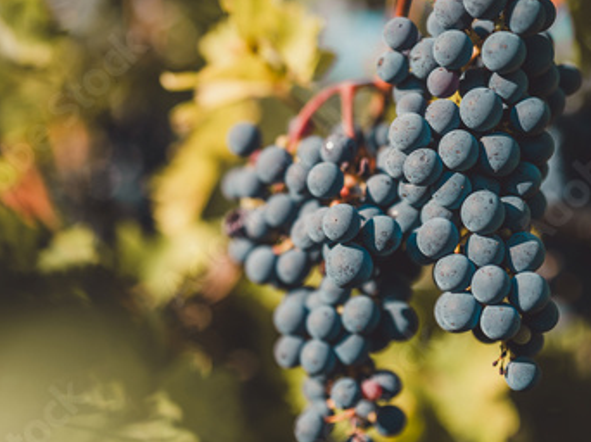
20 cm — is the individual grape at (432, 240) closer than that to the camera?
no
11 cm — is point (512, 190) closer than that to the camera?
no
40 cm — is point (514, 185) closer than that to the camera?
yes
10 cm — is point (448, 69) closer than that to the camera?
no
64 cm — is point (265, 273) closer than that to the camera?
yes
